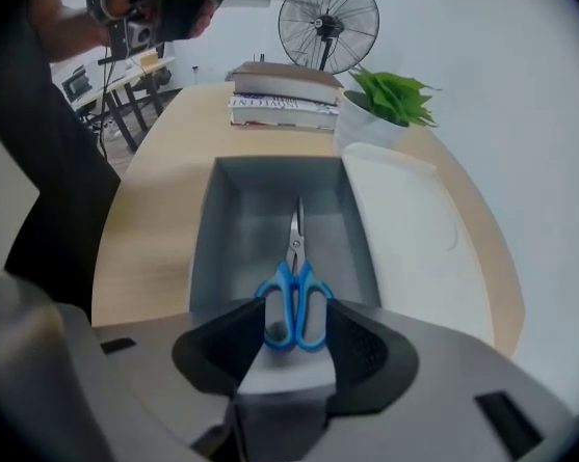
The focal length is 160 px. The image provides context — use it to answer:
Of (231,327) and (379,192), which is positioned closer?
(231,327)

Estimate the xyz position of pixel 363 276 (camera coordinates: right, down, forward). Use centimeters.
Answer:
(7.1, 4.5, 14.1)

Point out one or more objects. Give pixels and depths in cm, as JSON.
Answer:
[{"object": "scissors", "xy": [296, 267], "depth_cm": 14.8}, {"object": "open grey box", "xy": [228, 229], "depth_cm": 15.9}]

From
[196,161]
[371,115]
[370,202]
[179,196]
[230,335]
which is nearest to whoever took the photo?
[230,335]

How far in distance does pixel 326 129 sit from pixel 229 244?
0.980 feet

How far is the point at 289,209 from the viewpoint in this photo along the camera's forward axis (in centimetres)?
18.0

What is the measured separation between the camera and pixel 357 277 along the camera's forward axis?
0.151 metres

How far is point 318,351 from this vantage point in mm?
120

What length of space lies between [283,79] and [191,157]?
227 mm

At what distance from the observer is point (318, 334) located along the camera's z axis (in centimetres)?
12.7

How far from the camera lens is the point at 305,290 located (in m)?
0.134

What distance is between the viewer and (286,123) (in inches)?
10.51

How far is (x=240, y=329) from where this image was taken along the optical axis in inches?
3.16

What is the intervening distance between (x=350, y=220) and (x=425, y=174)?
0.384 ft

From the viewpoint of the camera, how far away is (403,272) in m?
0.096

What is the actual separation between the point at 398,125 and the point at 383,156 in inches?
2.88

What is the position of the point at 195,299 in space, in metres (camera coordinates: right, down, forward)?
(-0.062, 0.046, 0.092)

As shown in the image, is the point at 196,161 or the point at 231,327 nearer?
the point at 231,327
